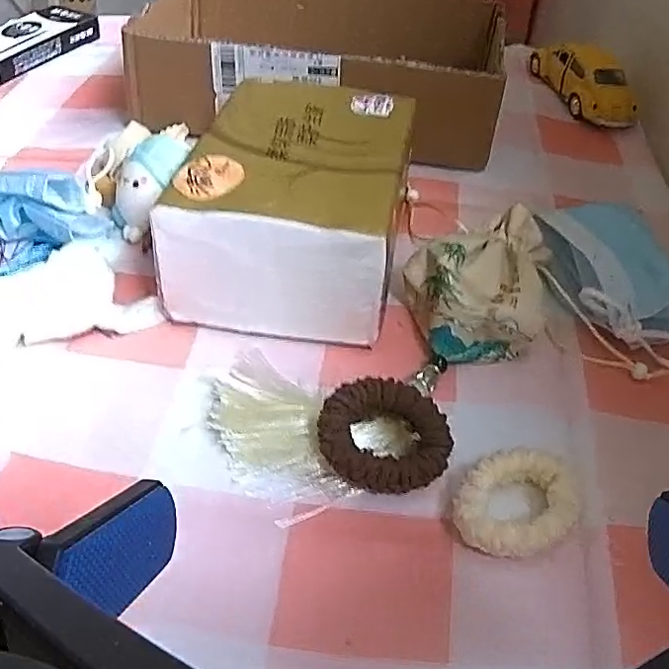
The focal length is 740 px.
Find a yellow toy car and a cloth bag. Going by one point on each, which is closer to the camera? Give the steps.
Yellow toy car: at (585, 74), depth ~ 50.4 cm
Cloth bag: at (475, 292), depth ~ 30.7 cm
Depths: 30.7 < 50.4
Closer to the camera: cloth bag
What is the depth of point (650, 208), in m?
0.433
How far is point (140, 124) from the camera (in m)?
0.424
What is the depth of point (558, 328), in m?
0.335
